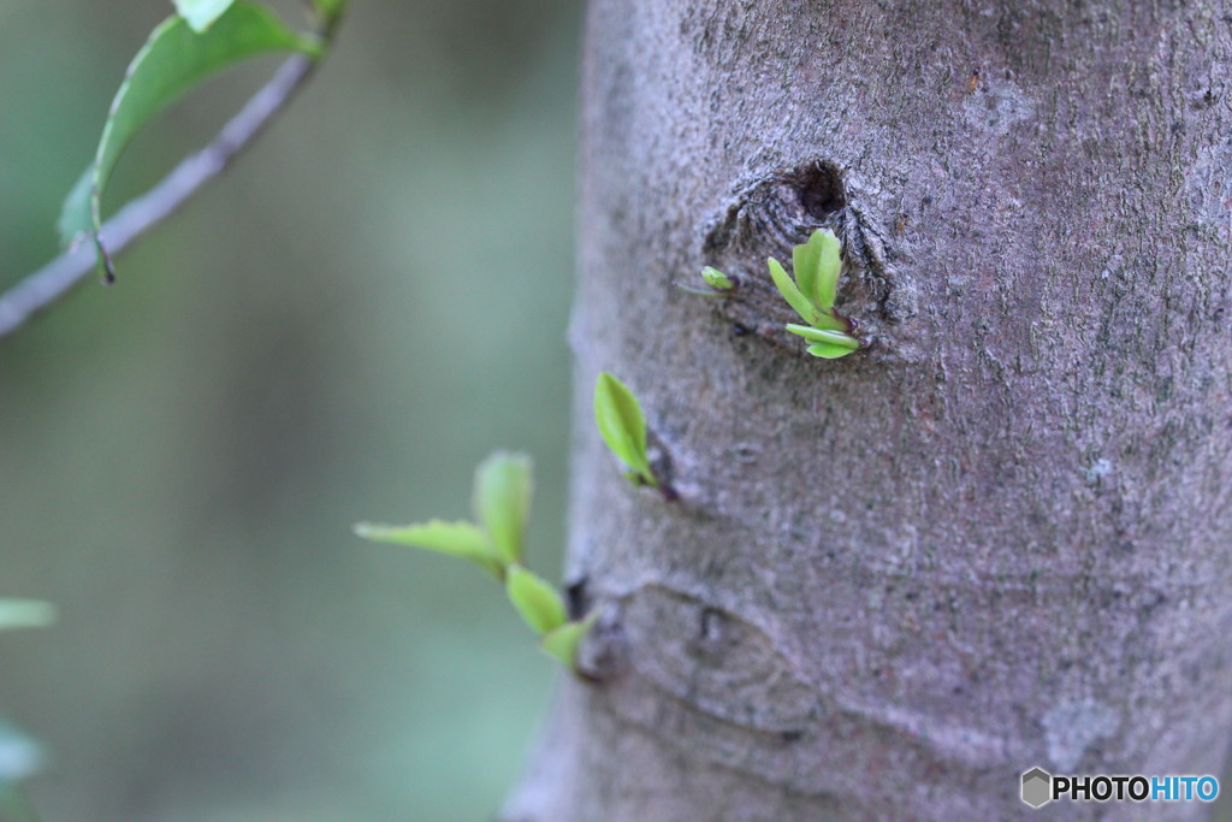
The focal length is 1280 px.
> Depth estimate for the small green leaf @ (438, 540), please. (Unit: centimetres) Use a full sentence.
The small green leaf @ (438, 540) lies at roughly 21.3cm from the camera.
